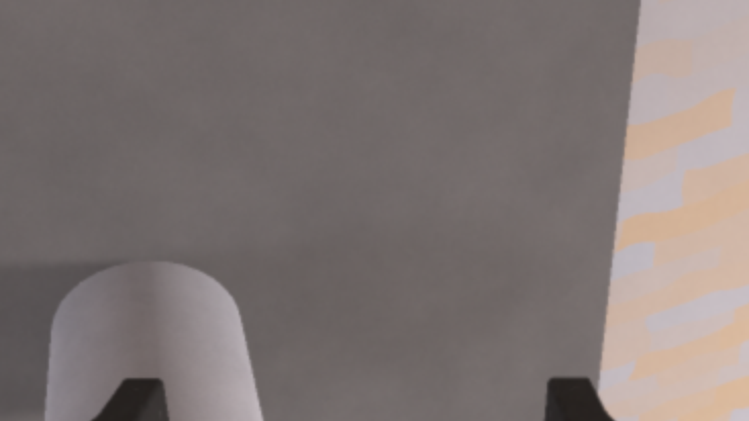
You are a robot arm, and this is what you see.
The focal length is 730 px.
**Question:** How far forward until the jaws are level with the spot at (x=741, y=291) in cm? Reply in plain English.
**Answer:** Estimated 20.7 centimetres.

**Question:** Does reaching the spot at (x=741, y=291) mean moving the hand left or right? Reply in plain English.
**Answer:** right

